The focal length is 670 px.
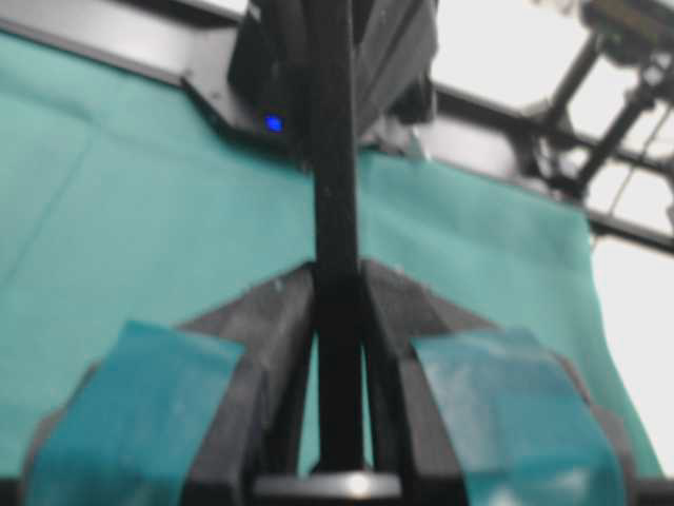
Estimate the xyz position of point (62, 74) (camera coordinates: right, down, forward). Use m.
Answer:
(-0.232, -0.154, 0.589)

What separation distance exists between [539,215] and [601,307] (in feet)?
0.374

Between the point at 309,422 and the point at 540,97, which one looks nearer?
the point at 309,422

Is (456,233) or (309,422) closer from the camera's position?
(309,422)

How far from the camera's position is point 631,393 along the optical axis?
20.93 inches

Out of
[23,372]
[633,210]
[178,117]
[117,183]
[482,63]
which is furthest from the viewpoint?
[482,63]

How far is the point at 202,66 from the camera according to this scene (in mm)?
634

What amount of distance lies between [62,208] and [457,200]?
0.352m

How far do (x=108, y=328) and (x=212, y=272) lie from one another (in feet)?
0.290

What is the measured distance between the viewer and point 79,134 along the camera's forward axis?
0.542 metres

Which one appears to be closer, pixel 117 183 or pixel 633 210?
pixel 117 183

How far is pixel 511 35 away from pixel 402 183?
1.689 ft

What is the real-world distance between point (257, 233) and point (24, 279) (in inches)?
6.84

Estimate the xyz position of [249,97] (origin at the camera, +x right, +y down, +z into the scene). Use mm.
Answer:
(-71, -140, 619)

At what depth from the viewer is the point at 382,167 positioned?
63.9cm

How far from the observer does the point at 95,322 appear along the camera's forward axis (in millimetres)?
421

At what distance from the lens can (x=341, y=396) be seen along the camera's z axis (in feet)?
0.495

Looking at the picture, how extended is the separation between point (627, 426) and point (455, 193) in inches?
10.07

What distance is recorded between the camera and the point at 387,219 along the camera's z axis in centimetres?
59.0

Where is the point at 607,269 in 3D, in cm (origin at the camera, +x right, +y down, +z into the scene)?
(27.2, 2.0, 64.6)

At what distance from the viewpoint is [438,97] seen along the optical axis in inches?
30.85

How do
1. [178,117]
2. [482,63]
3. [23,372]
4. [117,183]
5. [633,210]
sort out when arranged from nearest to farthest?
[23,372]
[117,183]
[178,117]
[633,210]
[482,63]

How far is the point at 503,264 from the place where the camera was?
598 mm
